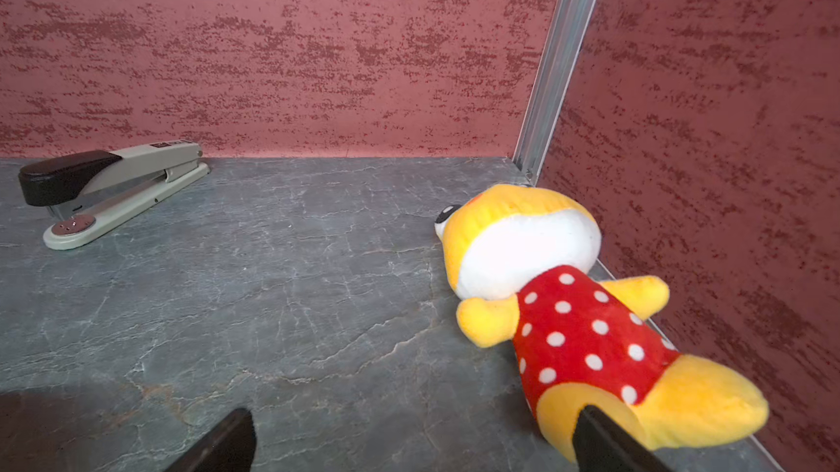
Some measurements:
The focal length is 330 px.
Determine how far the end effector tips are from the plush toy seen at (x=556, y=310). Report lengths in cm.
approximately 12.7 centimetres
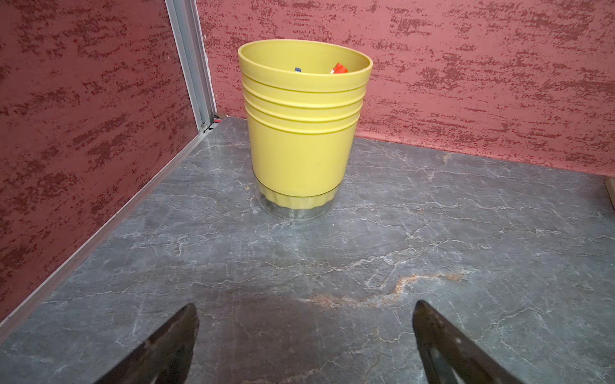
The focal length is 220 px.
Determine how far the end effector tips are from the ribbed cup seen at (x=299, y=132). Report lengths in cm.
approximately 12.4 centimetres
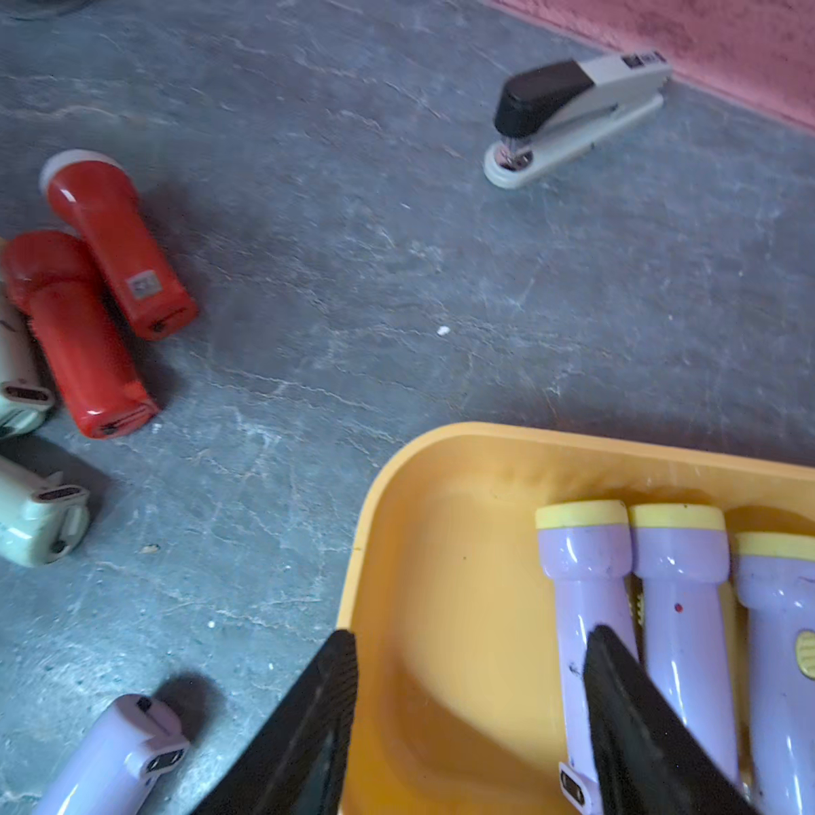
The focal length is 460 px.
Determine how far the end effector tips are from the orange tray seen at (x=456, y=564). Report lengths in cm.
approximately 15.6 centimetres
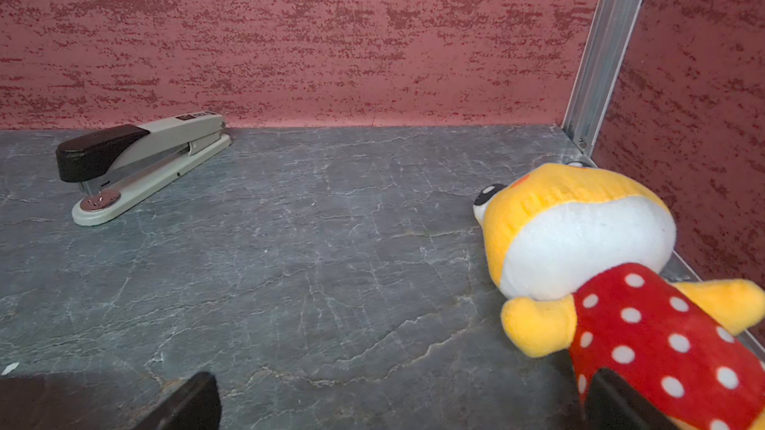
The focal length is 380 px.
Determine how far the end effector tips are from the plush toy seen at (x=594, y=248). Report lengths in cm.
approximately 15.7 centimetres
